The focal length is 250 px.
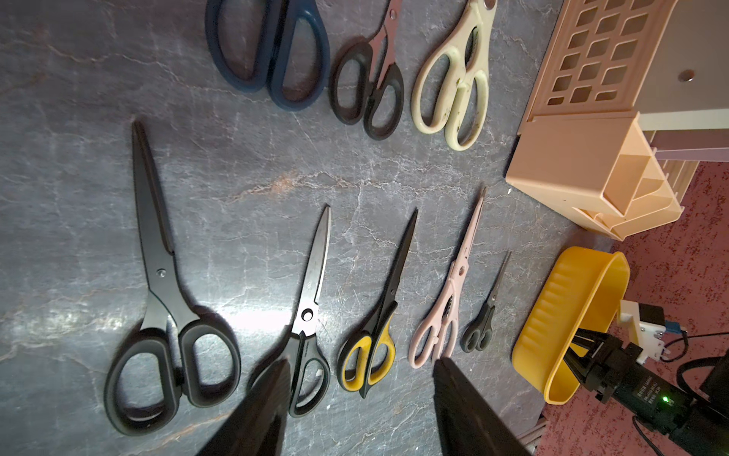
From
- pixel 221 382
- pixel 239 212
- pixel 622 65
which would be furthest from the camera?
pixel 622 65

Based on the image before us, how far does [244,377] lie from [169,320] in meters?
0.07

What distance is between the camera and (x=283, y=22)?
0.14 metres

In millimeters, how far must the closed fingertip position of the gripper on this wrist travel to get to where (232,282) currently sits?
118

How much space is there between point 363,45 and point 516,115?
204 millimetres

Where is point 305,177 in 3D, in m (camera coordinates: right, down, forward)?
(-0.039, -0.032, 0.181)

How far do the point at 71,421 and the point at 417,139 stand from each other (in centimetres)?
28.8

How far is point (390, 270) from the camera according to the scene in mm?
245

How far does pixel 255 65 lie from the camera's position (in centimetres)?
14.8

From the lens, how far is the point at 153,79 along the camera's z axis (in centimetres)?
12.9

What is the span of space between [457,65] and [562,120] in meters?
0.13

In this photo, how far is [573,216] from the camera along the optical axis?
0.36m

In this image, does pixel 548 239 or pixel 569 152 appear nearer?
pixel 569 152

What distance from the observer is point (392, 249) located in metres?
0.24

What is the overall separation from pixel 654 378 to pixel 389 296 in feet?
1.27

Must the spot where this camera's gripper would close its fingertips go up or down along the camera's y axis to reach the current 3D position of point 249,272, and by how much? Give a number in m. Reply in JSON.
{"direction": "up", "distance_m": 0.021}

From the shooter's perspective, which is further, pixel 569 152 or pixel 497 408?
pixel 497 408

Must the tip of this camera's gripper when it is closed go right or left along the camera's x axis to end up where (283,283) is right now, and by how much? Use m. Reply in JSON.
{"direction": "left", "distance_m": 0.058}

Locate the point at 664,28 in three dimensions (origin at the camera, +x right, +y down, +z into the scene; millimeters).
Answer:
(247, -151, 208)

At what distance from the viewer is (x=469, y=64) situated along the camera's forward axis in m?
0.22

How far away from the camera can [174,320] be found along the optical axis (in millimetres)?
155

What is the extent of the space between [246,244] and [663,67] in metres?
0.35

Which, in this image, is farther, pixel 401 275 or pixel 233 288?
pixel 401 275

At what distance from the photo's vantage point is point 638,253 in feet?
1.87

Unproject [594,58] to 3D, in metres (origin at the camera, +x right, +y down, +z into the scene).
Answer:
(0.222, -0.150, 0.243)

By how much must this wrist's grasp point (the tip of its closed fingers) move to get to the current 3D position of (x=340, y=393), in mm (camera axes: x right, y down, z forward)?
(-21, 104, 157)

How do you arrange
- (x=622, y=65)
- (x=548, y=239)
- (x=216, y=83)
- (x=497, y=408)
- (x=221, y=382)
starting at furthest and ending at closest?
(x=497, y=408) → (x=548, y=239) → (x=622, y=65) → (x=221, y=382) → (x=216, y=83)
